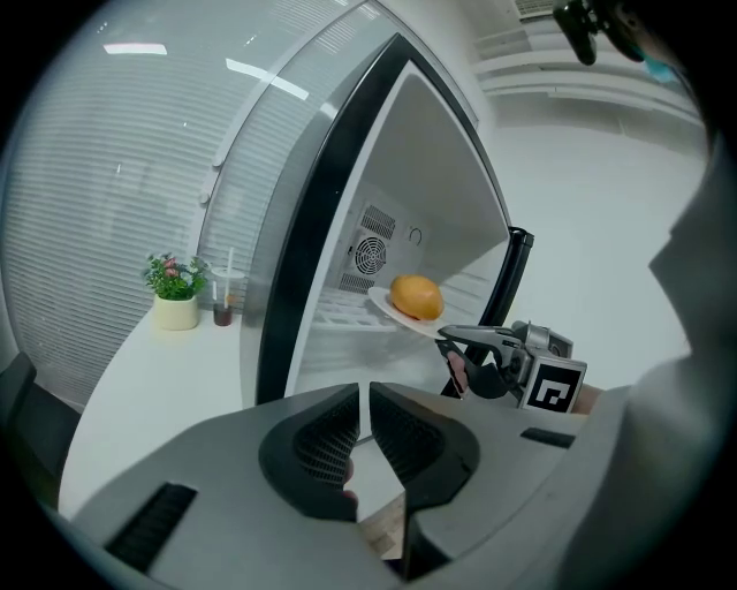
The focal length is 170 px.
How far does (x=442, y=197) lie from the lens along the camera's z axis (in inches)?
10.75

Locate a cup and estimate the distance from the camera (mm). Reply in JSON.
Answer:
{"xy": [222, 305], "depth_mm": 406}

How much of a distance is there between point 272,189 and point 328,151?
0.528m

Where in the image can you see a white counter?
[151, 370]

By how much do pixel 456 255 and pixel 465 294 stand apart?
3.95 inches

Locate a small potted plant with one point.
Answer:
(175,290)

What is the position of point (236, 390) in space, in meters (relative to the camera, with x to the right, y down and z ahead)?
(-0.249, 0.180, 0.260)

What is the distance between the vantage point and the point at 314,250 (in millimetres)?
93

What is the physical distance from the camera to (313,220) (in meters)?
0.086

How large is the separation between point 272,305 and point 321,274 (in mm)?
33

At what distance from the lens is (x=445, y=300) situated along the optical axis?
40.8cm

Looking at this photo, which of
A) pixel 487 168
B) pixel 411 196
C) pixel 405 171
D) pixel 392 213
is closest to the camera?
pixel 487 168

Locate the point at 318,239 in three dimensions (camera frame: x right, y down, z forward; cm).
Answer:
(-2.7, -3.1, 9.2)

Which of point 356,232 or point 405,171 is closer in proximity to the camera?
point 405,171

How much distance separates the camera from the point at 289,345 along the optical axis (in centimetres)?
10.4

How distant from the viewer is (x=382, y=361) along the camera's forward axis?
466mm

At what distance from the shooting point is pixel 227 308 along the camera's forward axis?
1.369 feet

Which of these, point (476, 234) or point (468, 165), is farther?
point (476, 234)

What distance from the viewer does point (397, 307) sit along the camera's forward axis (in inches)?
10.48

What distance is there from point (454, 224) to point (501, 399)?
1.151 feet
